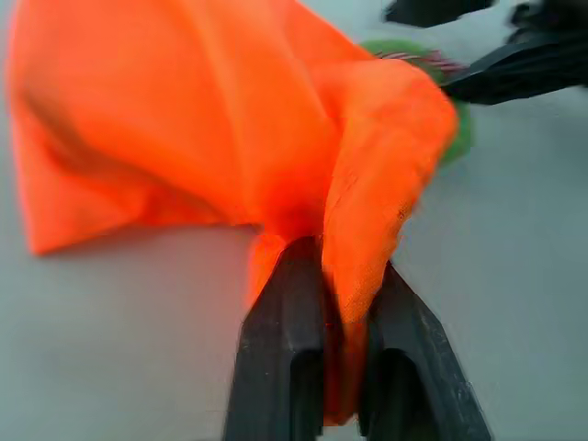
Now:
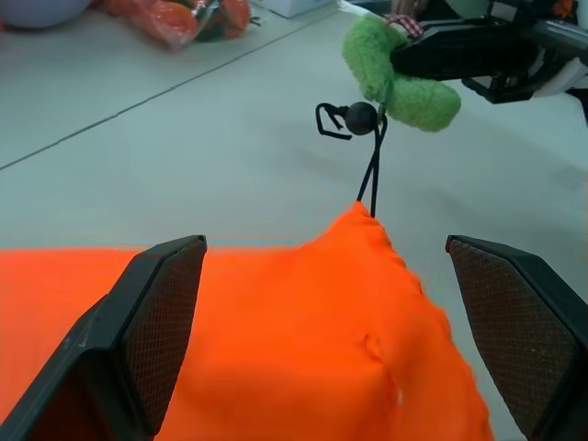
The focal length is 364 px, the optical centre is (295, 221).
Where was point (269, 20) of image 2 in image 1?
out of view
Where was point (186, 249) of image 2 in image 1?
on the gripper
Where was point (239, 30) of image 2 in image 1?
out of view
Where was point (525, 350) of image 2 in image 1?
on the gripper
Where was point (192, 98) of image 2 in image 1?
out of view
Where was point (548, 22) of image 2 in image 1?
out of view
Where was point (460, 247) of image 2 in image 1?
on the gripper
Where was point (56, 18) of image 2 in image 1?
out of view
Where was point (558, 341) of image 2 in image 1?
on the gripper
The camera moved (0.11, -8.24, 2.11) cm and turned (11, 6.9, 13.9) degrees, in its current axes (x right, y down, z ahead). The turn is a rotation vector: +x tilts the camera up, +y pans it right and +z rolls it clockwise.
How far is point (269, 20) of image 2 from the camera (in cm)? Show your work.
In image 1: out of view, so can't triangulate
Depth by eye ≈ 48.6 cm
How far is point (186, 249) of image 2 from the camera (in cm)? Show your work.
In image 1: it moves with the camera, so can't triangulate
Depth by eye ≈ 8.8 cm
